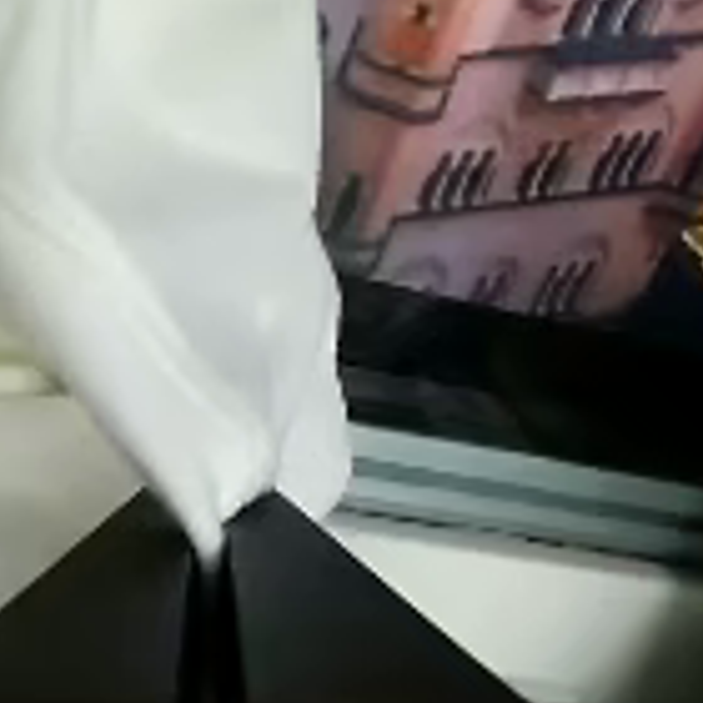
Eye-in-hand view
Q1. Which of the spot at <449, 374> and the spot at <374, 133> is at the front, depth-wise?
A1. spot at <374, 133>

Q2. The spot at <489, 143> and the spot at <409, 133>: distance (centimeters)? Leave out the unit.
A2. 3.1

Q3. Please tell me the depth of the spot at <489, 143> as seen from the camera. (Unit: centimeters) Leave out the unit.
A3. 43.0

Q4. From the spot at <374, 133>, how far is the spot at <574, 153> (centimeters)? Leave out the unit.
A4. 7.8

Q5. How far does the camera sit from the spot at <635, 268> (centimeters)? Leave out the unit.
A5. 46.9

